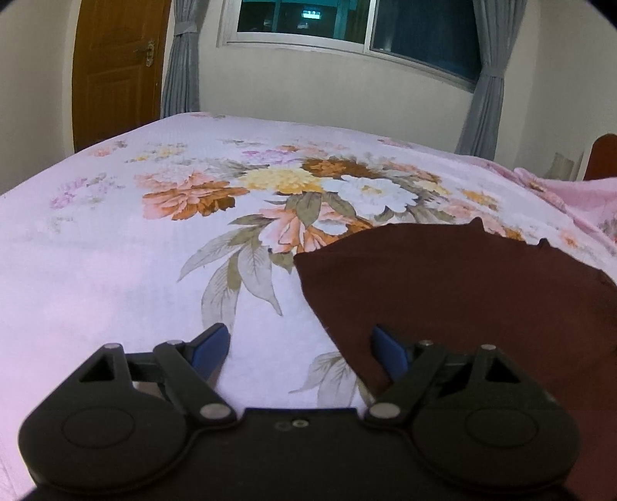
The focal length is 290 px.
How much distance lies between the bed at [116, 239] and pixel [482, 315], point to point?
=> Looks like 11.3 inches.
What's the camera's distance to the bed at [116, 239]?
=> Estimated at 7.9 inches.
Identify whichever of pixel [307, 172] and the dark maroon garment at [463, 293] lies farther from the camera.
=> Pixel [307, 172] lies farther out.
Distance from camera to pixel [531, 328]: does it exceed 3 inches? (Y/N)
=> Y.
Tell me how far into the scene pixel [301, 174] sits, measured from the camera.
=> Pixel [301, 174] sits about 15.0 inches away.
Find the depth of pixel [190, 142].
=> Approximately 19.8 inches.
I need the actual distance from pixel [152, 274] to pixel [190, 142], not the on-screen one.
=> Just about 16.7 inches.
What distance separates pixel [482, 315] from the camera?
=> Pixel [482, 315] sits about 6.7 inches away.
